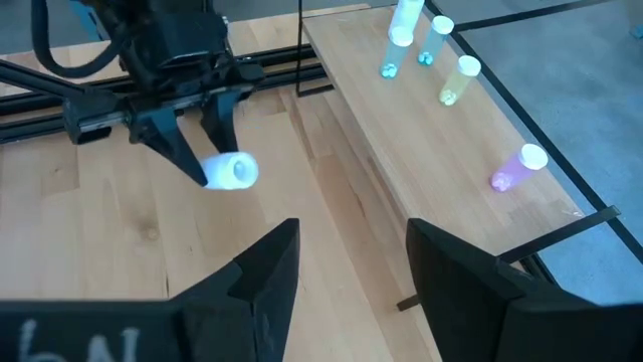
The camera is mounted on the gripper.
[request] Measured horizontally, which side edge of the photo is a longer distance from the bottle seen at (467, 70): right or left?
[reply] Left.
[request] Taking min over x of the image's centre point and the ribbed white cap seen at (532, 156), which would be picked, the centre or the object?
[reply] The centre.
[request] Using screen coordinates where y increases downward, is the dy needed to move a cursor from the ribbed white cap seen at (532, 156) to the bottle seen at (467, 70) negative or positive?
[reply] Negative.
